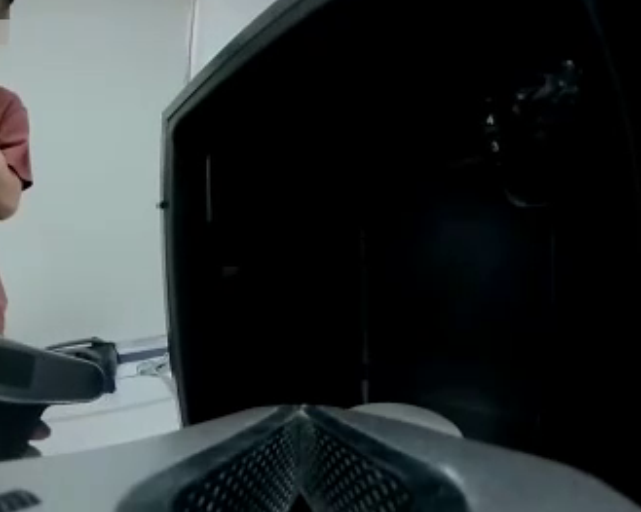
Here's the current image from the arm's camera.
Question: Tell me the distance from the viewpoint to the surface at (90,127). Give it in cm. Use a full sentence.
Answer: The distance between the lens and the surface at (90,127) is 111.1 cm.

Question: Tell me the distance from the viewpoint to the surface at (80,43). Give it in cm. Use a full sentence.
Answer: The distance between the lens and the surface at (80,43) is 103.9 cm.

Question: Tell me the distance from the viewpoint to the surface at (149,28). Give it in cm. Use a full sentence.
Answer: The distance between the lens and the surface at (149,28) is 125.3 cm.

